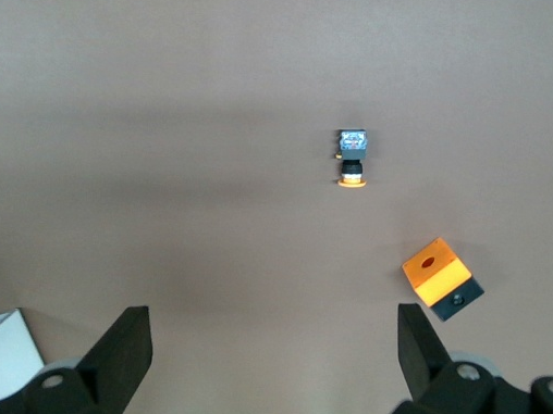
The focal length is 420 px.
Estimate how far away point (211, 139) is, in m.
0.586
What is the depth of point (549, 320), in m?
0.646
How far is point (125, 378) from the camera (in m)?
0.131
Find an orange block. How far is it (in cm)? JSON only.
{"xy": [435, 272], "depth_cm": 55.7}
